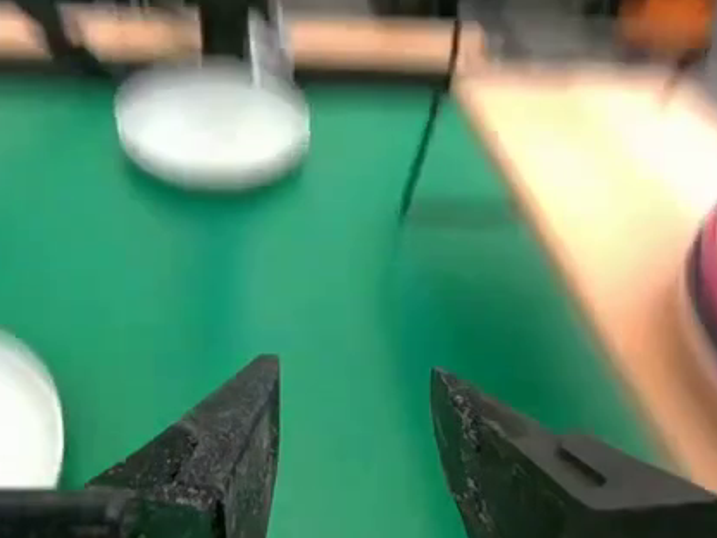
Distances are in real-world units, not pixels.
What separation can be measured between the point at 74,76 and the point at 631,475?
2.133 feet

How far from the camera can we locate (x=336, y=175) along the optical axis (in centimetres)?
55.4

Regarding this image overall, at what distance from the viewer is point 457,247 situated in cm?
51.5

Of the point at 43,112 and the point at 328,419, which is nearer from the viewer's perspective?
the point at 328,419

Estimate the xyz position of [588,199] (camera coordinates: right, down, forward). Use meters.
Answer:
(0.131, -0.040, 0.340)

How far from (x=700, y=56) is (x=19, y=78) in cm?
323.2

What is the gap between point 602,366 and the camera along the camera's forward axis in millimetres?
454

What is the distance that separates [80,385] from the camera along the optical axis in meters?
0.348

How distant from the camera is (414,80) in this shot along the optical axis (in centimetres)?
69.8

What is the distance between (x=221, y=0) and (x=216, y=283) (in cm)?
32.6

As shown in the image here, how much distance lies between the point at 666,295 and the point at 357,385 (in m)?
0.196

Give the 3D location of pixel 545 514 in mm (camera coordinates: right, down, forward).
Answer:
(21, 29, 67)

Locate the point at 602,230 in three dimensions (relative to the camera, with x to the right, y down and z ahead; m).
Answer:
(0.130, -0.021, 0.320)

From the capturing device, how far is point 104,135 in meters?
0.524

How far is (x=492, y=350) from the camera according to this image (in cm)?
44.2

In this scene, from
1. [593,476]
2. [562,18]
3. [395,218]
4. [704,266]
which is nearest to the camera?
[593,476]

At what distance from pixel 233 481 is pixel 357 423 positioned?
319mm

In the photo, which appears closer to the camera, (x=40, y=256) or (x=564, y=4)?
(x=40, y=256)

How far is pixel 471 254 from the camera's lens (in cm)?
51.3

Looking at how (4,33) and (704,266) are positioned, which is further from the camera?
(4,33)

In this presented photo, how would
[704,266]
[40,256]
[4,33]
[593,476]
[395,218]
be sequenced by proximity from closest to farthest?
[593,476]
[704,266]
[40,256]
[395,218]
[4,33]

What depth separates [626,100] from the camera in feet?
1.477

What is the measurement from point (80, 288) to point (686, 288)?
382 millimetres
